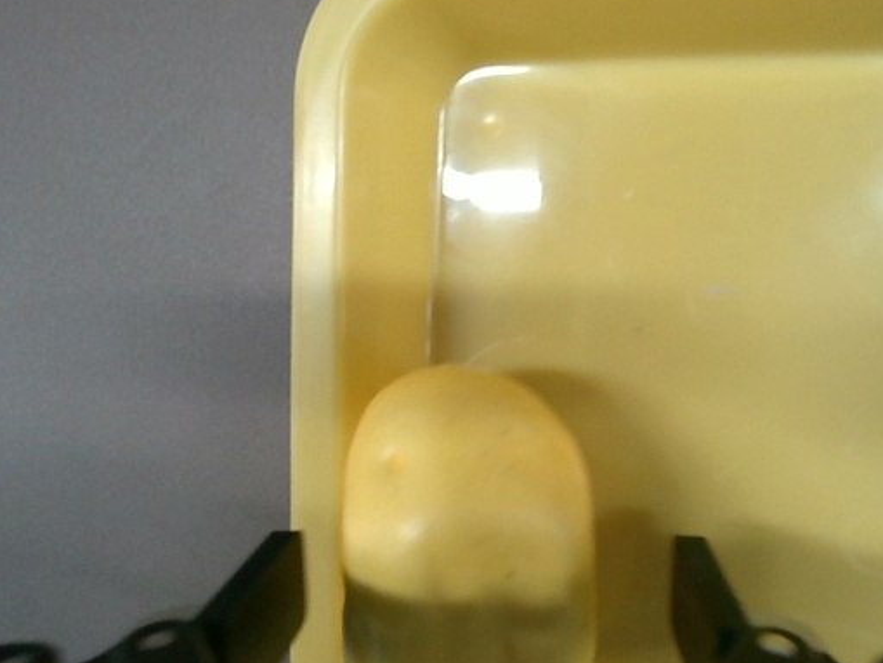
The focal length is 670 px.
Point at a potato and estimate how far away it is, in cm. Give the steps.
Location: (465, 528)
Edge pixels: (344, 551), (592, 551)
Apparent span = 592 - 344 = 248 px
Physical span: about 5.8 cm
Distance = focal length * physical span / apparent span = 670 * 5.8 / 248 = 15.7 cm
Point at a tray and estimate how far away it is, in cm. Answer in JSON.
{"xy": [724, 172], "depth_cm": 16.3}
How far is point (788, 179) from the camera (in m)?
0.16
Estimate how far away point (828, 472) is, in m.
0.16
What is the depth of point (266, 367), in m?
0.21
